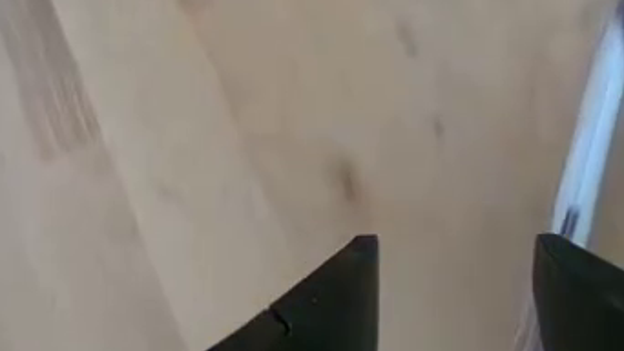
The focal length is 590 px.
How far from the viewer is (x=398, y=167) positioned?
168 mm

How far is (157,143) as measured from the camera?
0.660 ft

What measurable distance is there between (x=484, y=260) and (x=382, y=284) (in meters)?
0.03

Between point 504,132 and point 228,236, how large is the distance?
9.0 centimetres

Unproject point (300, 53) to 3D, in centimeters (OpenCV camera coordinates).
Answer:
(-0.3, -3.7, 18.0)

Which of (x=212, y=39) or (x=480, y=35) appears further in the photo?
(x=212, y=39)

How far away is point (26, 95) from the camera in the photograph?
0.22 m

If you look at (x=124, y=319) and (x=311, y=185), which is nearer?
(x=311, y=185)

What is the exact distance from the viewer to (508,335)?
154mm

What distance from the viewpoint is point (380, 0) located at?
0.558 feet

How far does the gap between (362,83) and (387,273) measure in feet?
0.18

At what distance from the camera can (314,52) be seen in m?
0.18

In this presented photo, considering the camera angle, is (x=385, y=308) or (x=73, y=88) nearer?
(x=385, y=308)

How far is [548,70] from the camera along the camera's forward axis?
150 millimetres

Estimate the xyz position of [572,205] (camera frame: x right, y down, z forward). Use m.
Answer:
(0.066, 0.008, 0.142)

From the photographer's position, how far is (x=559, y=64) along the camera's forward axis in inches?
5.87

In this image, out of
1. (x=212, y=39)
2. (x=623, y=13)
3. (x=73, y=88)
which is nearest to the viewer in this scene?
(x=623, y=13)

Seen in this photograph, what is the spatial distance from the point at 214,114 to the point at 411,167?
67 mm

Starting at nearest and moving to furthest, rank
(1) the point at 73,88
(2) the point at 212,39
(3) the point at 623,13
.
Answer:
(3) the point at 623,13 → (2) the point at 212,39 → (1) the point at 73,88

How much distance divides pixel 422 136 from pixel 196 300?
89mm

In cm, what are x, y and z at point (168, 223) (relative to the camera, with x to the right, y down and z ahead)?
(-4.5, 1.5, 19.9)

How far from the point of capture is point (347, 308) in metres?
0.08

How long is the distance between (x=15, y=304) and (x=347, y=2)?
15.7 cm
